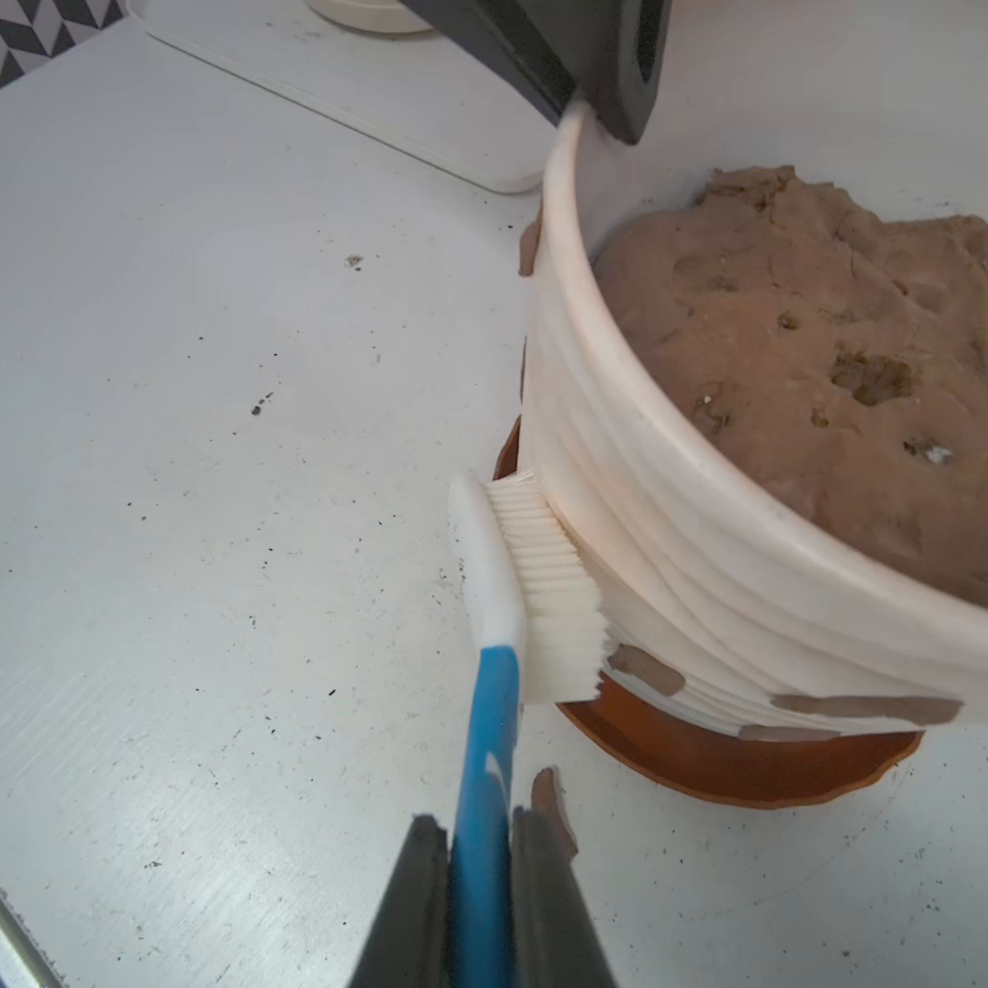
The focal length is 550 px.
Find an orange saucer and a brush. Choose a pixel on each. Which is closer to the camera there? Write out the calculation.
Orange saucer: at (732, 768), depth ≈ 21.4 cm
Brush: at (490, 592), depth ≈ 11.6 cm
Comparison: 11.6 < 21.4
Answer: brush
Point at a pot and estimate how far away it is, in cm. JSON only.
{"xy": [686, 546], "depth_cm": 10.2}
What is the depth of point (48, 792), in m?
0.232
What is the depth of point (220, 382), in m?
0.310
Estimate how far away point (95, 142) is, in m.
0.388
